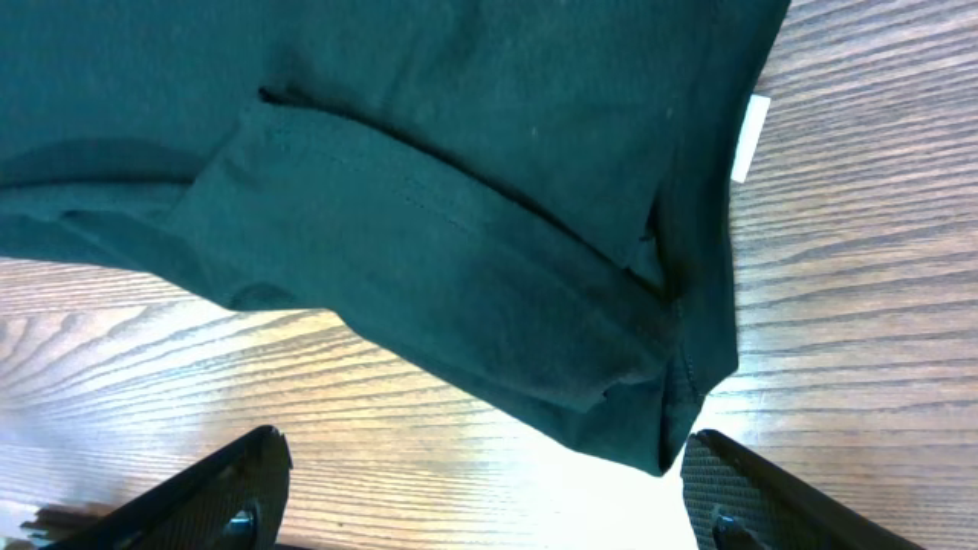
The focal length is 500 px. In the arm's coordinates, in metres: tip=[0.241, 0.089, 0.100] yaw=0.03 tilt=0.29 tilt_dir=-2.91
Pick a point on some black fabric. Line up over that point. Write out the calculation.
Black fabric: at (433, 167)
Spot straight below the gripper: (565, 241)
Error right in the picture ≈ -0.051 m
Error up in the picture ≈ 0.024 m
Picture right, in the arm's axes = (cos(yaw), sin(yaw)) = (cos(0.03), sin(0.03)) = (1.000, 0.030)
Picture up, in the arm's axes = (-sin(yaw), cos(yaw)) = (-0.030, 1.000)
Move = error right × picture right + error up × picture up = -0.051 × (1.000, 0.030) + 0.024 × (-0.030, 1.000) = (-0.052, 0.022) m
New position = tip + move = (0.241, 0.089) + (-0.052, 0.022) = (0.189, 0.111) m
Length of the move = √((-0.052)² + 0.022²) = 0.056 m
Already lined up (within 0.02 m)? 0.056 ≥ 0.02, so no
